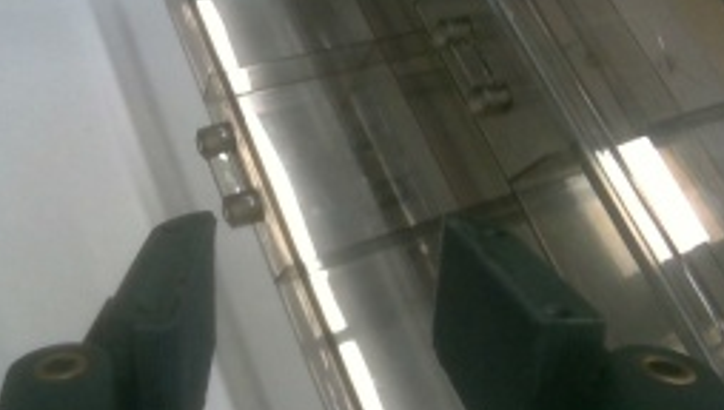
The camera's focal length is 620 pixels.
Which is the more faraway one, the spot at (645, 209) or the spot at (129, 106)? -> The spot at (129, 106).
Which is the more faraway one, the spot at (317, 81) or the spot at (386, 354)? -> The spot at (317, 81).
Which is the more faraway one, the spot at (275, 360) or the spot at (582, 354)? -> The spot at (275, 360).
Distance of the spot at (645, 209) relative to the spot at (582, 354)? (Unit: centimeters) -> About 12 centimeters.
